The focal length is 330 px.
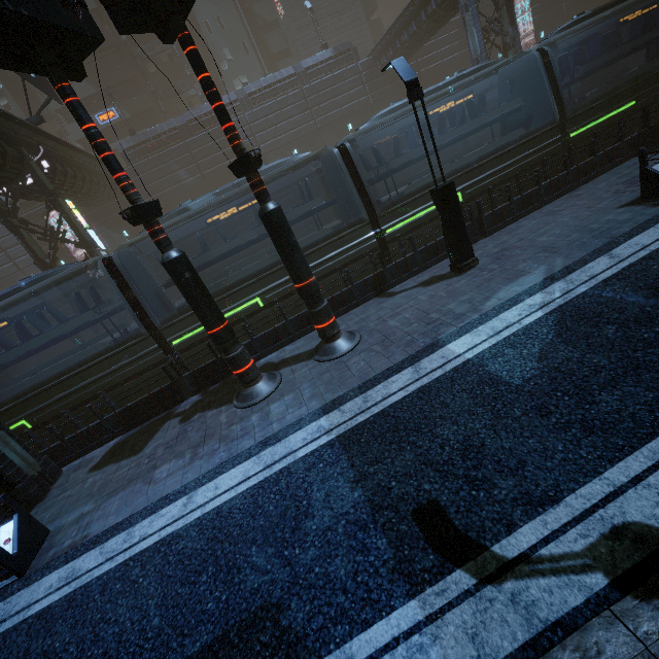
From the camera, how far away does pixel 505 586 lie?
3135mm

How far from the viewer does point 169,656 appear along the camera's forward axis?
3881 millimetres

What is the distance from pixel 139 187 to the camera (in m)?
29.7

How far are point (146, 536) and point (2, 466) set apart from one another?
17.4 ft

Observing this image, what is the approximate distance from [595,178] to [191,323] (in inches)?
593

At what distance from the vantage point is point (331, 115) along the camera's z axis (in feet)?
105

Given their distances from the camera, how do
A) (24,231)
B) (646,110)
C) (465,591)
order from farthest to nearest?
(24,231), (646,110), (465,591)

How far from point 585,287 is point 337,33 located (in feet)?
159

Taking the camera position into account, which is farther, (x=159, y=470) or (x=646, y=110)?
(x=646, y=110)

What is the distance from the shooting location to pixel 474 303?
7891mm

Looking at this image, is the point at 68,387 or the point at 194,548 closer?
the point at 194,548

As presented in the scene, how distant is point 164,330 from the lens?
35.4 ft

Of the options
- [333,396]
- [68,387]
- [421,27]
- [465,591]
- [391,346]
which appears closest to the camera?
[465,591]

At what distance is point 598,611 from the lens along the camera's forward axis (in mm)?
2758

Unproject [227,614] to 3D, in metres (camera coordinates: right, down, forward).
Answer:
(-1.25, 3.47, 4.02)

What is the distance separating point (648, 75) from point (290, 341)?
18402 mm

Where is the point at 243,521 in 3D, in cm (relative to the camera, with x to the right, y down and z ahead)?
(-134, 300, 515)

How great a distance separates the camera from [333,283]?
39.2ft

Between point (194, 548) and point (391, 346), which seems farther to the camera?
point (391, 346)

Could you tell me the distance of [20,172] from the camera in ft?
52.7

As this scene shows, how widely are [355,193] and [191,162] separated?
25578mm

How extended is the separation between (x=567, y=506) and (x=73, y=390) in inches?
506

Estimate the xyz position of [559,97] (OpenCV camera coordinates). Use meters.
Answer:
(8.57, -8.64, 12.27)
